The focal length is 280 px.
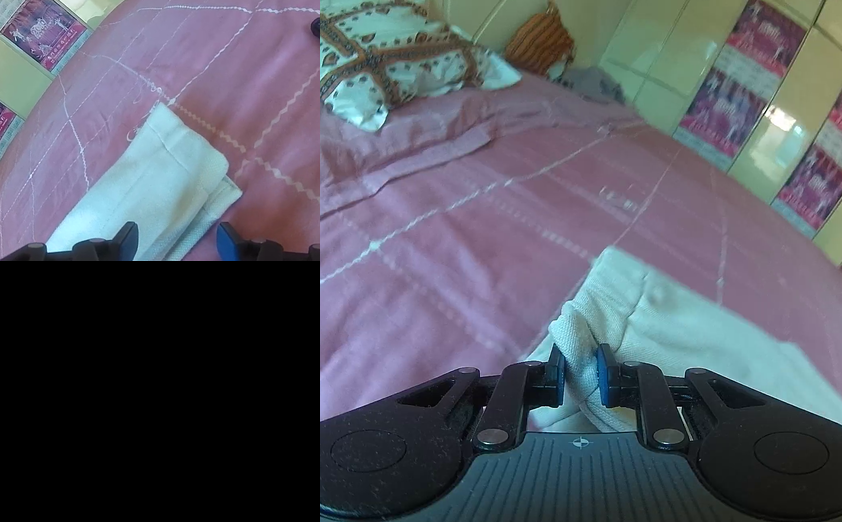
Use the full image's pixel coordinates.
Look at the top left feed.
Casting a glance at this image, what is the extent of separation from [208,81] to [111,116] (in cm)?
18.1

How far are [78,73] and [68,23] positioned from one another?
1.125 m

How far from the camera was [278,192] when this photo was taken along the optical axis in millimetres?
145

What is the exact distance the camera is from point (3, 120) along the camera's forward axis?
1753 mm

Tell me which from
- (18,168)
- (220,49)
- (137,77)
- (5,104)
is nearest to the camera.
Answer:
(220,49)

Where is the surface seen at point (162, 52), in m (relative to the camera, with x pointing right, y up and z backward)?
(0.003, 0.121, -0.421)

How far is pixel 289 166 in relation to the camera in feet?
0.492

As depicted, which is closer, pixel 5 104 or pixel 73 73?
pixel 73 73

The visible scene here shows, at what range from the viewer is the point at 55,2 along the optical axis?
165.9 cm

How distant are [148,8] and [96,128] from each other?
0.400 meters

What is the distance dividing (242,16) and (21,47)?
1.754m

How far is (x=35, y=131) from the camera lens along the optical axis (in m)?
0.822

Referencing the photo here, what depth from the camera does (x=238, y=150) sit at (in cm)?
18.9

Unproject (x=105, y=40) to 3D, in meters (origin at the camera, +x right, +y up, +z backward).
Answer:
(-0.172, 0.284, -0.840)

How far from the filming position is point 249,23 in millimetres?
291

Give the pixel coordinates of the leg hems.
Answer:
(178, 164)

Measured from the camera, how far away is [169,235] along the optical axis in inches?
6.85

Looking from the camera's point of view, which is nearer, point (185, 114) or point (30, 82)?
point (185, 114)
